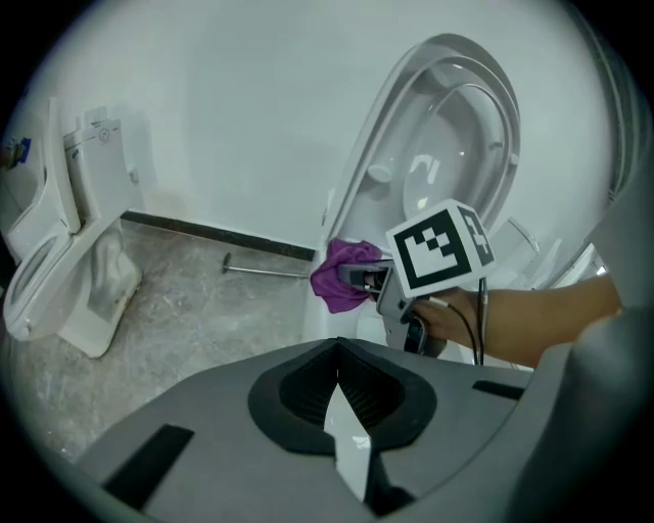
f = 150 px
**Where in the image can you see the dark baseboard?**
x=203, y=234

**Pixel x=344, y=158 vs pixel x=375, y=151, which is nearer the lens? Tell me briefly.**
pixel x=375, y=151

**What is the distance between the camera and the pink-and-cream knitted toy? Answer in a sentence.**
This photo doesn't show any pink-and-cream knitted toy.

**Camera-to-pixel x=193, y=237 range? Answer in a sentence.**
It's roughly 75.9 centimeters from the lens.

